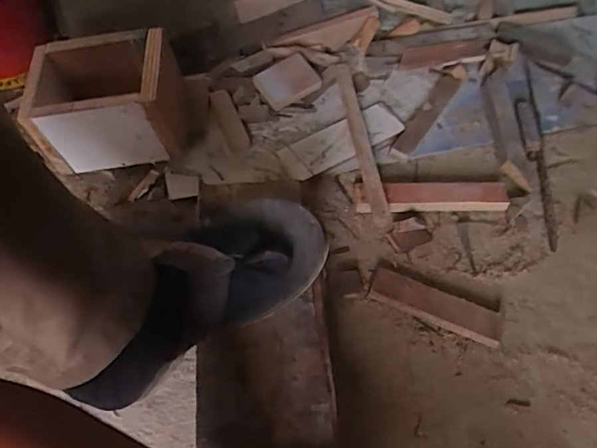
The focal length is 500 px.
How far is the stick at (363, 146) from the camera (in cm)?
66.6
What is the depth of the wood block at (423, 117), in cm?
71.2
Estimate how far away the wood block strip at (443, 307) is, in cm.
56.7
